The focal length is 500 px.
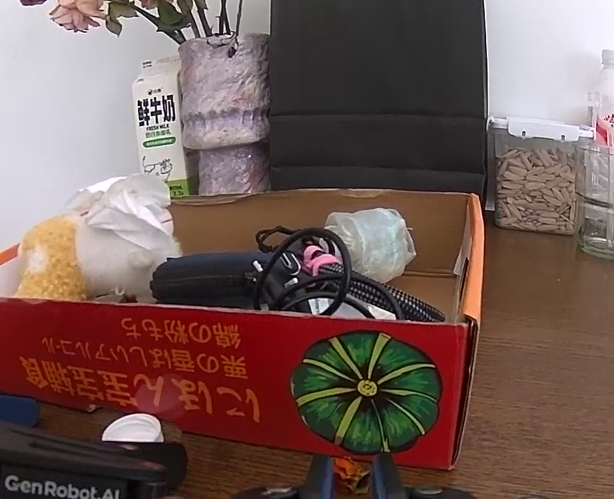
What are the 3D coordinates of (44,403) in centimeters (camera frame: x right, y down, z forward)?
(-16.1, 8.4, 26.0)

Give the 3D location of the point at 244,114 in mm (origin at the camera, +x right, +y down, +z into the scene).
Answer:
(-80, -173, 613)

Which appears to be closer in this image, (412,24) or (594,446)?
(594,446)

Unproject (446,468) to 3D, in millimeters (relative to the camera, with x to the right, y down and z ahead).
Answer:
(58, 90, 186)

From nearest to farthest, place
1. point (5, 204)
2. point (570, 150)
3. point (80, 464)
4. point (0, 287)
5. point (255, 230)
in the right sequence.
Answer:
1. point (80, 464)
2. point (0, 287)
3. point (255, 230)
4. point (570, 150)
5. point (5, 204)

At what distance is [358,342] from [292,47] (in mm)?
480

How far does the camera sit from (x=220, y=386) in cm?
20.4

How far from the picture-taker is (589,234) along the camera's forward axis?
1.485 ft

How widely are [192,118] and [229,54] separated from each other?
98 millimetres

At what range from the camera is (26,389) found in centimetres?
25.9

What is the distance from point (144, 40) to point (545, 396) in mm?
788

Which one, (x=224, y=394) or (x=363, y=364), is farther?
(x=224, y=394)

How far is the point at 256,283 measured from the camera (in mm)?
231

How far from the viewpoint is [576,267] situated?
416 mm

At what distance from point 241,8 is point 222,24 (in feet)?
0.360

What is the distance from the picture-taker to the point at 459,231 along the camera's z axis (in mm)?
375

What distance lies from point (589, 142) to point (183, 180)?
529 mm

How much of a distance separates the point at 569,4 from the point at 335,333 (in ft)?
1.885

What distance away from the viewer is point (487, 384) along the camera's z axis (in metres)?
0.250

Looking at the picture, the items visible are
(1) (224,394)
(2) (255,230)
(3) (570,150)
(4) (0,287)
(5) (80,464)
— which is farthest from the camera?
(3) (570,150)

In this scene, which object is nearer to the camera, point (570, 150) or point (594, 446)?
point (594, 446)

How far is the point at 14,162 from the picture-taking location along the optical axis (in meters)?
0.955

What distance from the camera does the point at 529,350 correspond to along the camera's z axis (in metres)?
0.281
